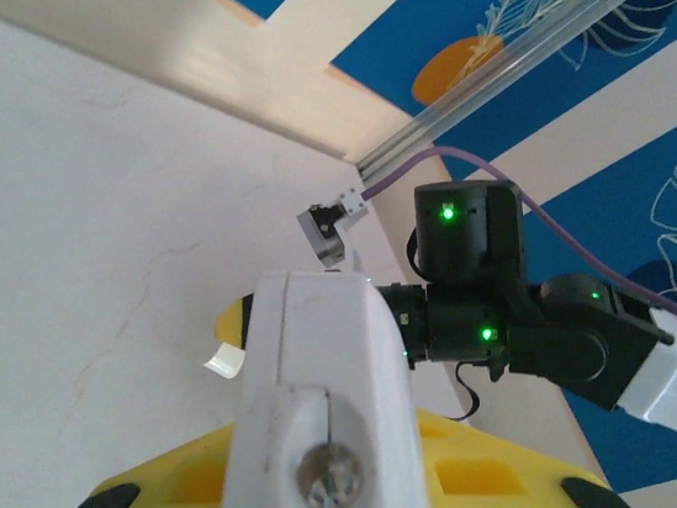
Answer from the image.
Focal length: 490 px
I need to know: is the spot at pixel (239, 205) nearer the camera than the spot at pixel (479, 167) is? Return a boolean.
true
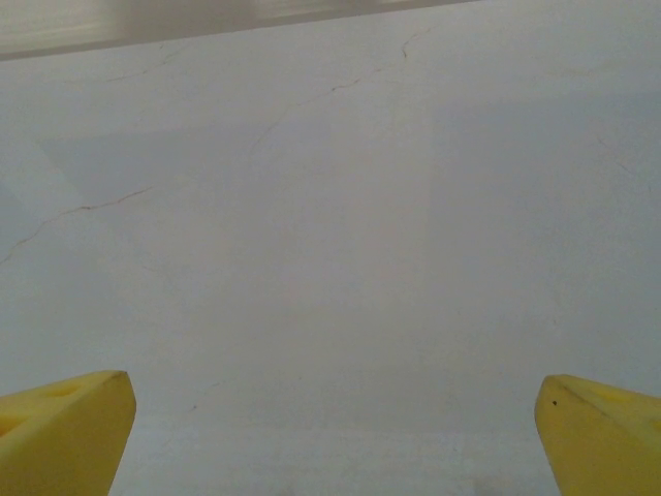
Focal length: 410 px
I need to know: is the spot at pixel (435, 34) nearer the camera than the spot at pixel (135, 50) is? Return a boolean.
true
